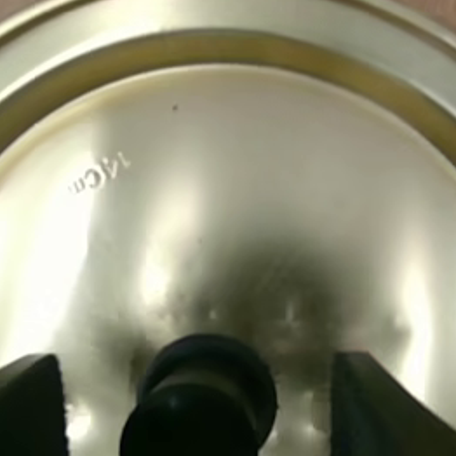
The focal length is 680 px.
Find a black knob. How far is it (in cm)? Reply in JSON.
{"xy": [197, 429], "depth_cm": 11.2}
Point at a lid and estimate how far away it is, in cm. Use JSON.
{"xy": [267, 159], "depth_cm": 13.9}
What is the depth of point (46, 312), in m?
0.140
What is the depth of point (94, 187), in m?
0.139
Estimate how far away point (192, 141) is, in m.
0.139
